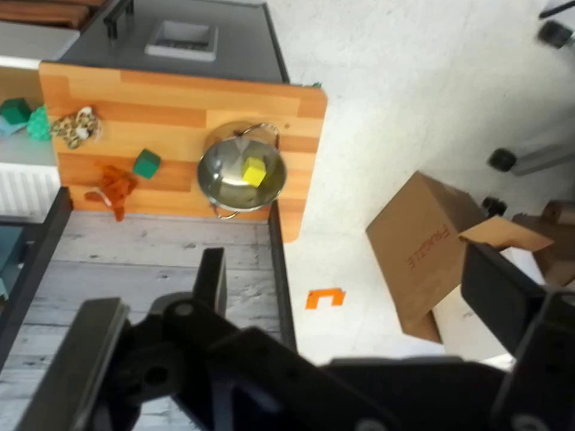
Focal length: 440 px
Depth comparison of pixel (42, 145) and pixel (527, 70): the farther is pixel (527, 70).
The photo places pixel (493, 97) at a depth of 129 cm.
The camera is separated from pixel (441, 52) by 120 cm.
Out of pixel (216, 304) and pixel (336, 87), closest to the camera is pixel (216, 304).
